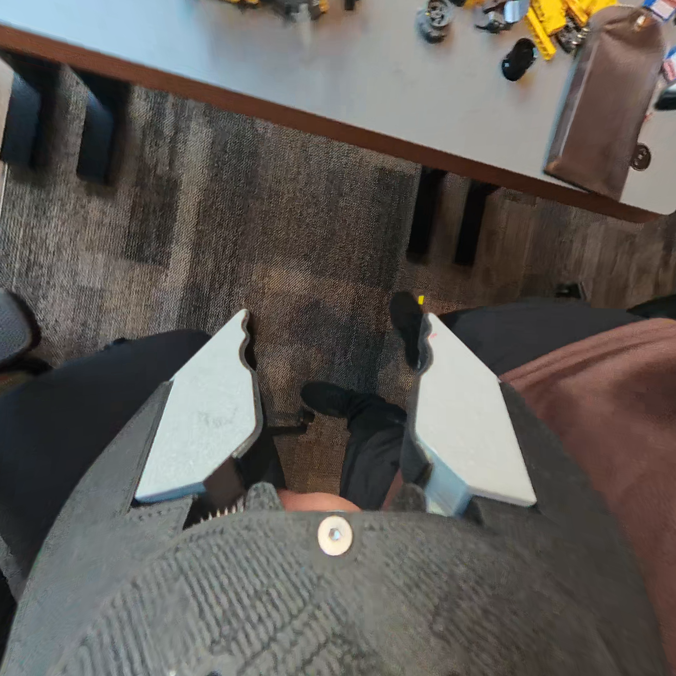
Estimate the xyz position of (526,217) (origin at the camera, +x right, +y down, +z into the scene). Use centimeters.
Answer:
(72.5, -46.3, 109.3)

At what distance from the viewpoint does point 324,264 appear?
98.7cm

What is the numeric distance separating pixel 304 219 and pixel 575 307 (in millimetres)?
858

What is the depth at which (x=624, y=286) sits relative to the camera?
117.5 cm

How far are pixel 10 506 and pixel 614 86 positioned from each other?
1.073m

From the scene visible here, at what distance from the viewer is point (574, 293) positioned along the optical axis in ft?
3.429

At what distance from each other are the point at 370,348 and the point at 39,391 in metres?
0.832

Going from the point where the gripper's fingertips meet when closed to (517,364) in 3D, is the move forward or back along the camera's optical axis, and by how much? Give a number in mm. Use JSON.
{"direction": "forward", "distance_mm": 88}

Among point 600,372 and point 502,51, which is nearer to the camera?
point 600,372

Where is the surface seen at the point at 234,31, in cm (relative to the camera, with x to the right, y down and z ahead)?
(-10.5, -31.0, 28.7)

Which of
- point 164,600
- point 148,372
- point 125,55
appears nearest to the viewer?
point 164,600

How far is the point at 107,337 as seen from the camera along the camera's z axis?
89.1cm

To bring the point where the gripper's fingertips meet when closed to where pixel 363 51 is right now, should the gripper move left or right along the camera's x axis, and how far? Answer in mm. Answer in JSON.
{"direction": "right", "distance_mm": 28}

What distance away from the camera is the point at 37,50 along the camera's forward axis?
10.95 inches

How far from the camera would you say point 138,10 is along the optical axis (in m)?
0.273

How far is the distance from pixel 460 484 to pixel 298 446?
3.342 ft

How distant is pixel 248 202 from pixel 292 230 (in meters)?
0.165

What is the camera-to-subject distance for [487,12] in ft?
1.066

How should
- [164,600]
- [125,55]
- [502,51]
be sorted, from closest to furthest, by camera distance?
[164,600] → [125,55] → [502,51]

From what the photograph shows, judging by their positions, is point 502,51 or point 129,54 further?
point 502,51

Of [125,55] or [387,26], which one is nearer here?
[125,55]

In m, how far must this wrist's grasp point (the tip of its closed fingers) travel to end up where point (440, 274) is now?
1.003

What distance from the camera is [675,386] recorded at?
167 millimetres

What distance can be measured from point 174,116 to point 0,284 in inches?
28.48

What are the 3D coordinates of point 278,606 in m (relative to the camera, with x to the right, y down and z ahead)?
(-0.009, 0.040, 0.042)

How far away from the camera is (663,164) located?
0.374m

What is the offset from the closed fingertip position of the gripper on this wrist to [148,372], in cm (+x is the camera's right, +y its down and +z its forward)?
(-33.0, 7.6, 34.3)
